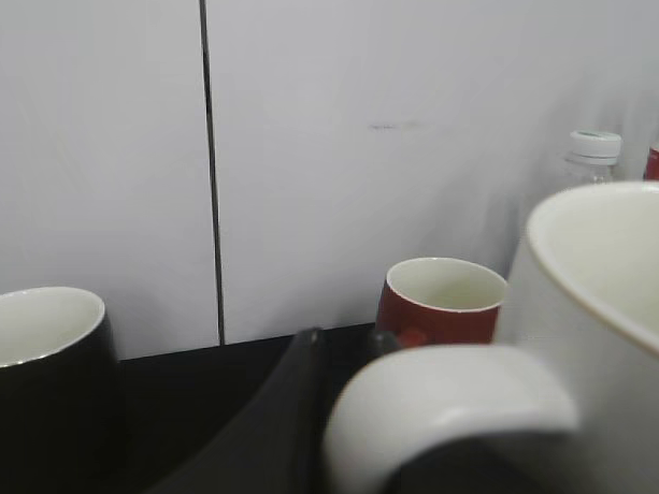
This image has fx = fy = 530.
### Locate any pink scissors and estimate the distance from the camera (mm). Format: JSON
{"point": null, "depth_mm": null}

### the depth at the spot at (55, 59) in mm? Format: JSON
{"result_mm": 310}

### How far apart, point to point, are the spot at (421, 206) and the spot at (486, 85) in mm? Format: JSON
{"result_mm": 103}

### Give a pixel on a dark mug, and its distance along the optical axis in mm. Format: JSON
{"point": [42, 363], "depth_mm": 264}

